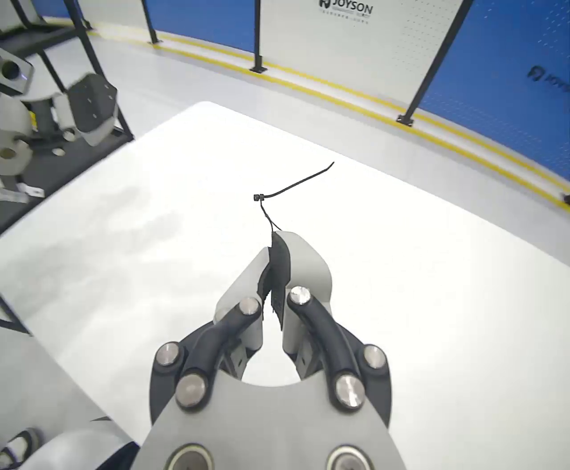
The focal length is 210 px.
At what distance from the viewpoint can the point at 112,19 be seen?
8.146 ft

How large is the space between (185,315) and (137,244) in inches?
5.62

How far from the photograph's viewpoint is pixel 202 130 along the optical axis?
1.667ft

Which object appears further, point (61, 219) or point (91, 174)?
point (91, 174)

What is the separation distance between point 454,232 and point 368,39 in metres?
2.032

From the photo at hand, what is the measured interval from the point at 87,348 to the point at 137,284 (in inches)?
3.66

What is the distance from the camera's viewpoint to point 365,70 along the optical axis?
71.46 inches

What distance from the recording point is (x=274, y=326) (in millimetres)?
288

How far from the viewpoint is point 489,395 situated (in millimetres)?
251

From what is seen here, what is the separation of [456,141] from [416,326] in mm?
2114

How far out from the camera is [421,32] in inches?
56.02

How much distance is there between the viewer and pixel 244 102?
72.57 inches

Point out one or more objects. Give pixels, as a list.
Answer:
- black zip tie (295, 184)

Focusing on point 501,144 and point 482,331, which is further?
point 501,144

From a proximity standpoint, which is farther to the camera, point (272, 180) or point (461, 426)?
point (272, 180)

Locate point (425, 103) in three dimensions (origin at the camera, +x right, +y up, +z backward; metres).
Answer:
(1.218, 1.040, -1.675)

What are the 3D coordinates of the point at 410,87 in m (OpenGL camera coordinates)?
(1.114, 1.185, -1.703)

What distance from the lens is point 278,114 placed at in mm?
1786
